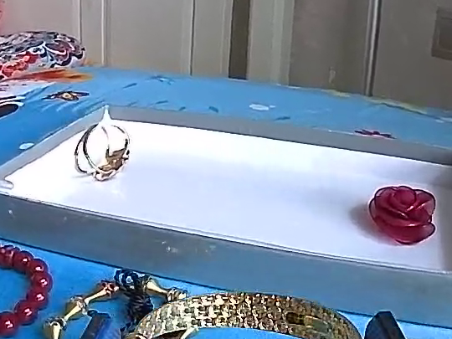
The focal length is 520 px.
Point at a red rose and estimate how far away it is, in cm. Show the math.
Location: (399, 209)
Opposite edges: (369, 215), (433, 215)
Size in the image = 433 − 369 = 64 px
Physical size ≈ 3.9 cm
Depth = focal length × physical size ÷ size in the image = 520 × 3.9 ÷ 64 = 31.7 cm
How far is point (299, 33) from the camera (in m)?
0.957
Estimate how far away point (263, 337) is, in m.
0.229
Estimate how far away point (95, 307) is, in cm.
24.1
